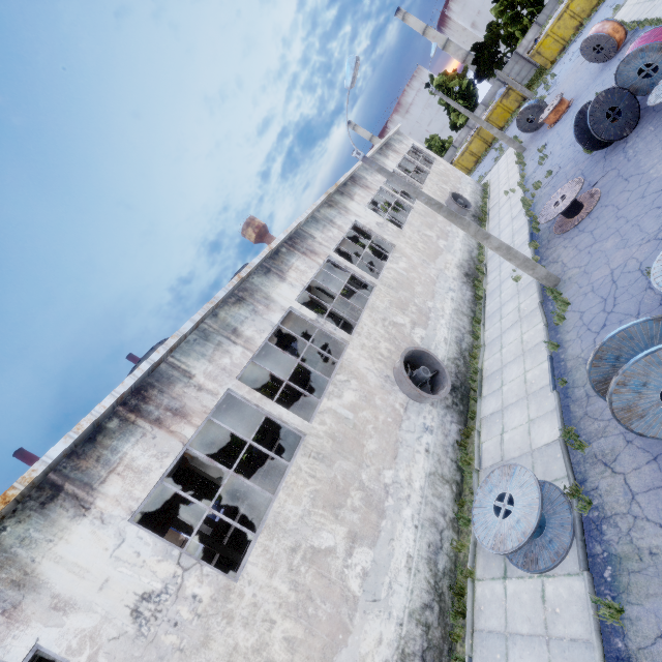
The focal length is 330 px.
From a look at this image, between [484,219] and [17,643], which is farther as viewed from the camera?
[484,219]

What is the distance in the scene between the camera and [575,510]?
6848 mm

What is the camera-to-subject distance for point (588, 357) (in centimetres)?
912

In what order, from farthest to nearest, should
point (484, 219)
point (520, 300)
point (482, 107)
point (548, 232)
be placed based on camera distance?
1. point (482, 107)
2. point (484, 219)
3. point (548, 232)
4. point (520, 300)

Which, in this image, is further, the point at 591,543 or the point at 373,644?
the point at 373,644

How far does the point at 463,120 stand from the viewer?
159ft

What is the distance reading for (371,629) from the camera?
24.7ft

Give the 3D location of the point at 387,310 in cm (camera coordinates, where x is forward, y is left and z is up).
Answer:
(1452, -247, 89)

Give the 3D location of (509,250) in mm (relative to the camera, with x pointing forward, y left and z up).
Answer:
(12156, -6553, 2944)

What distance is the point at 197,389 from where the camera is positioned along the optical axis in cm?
910

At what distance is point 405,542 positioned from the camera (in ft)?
29.4

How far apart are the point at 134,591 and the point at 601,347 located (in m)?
10.0

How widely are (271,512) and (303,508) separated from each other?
32.9 inches

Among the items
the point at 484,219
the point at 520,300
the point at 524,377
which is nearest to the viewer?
the point at 524,377

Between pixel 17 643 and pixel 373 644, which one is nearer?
pixel 17 643

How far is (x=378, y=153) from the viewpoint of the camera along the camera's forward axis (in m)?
25.4

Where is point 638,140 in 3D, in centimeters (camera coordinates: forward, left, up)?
(1278, -1188, 737)

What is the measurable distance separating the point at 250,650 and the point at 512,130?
44.3m

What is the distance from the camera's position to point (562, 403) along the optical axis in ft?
29.6

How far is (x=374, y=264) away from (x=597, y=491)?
35.9 metres

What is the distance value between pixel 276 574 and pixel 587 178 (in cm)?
1908

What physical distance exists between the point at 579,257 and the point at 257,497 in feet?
46.2

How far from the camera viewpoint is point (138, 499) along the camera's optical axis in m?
7.19
